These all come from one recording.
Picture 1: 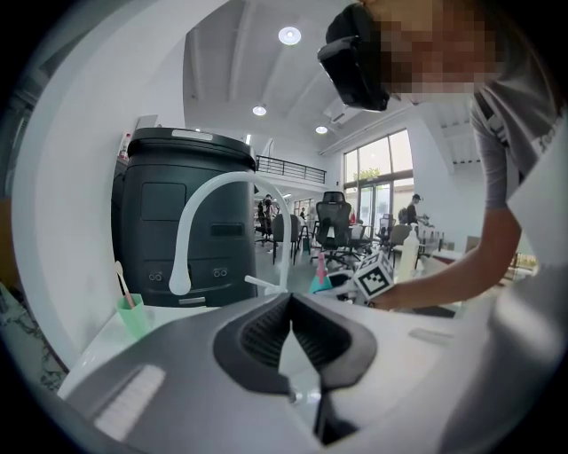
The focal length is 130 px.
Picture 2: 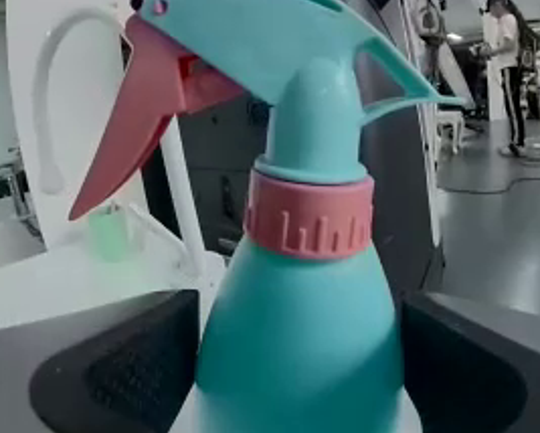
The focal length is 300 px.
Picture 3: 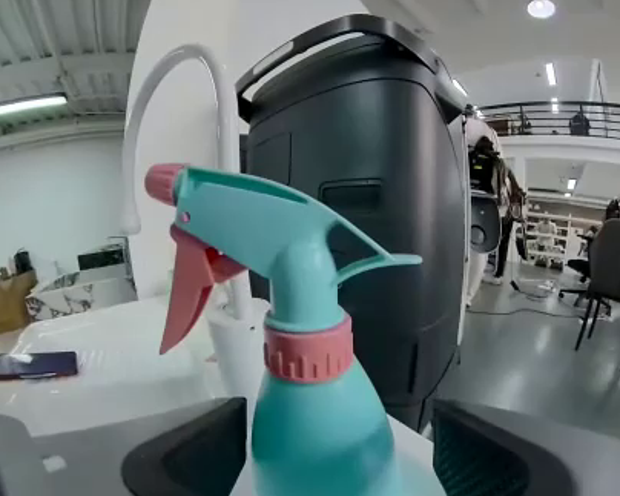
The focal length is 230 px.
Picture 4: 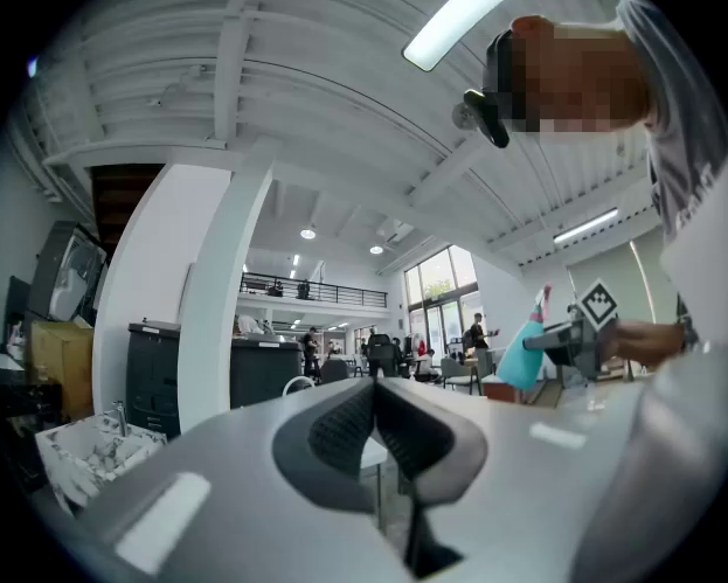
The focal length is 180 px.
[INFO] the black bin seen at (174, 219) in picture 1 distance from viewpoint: 1.2 feet
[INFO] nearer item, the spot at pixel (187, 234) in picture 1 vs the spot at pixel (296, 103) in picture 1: the spot at pixel (187, 234) in picture 1
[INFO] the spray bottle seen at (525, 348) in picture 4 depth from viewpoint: 0.9 feet
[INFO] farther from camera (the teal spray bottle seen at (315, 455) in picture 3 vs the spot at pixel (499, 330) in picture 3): the spot at pixel (499, 330) in picture 3
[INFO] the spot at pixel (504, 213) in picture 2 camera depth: 4.9 feet
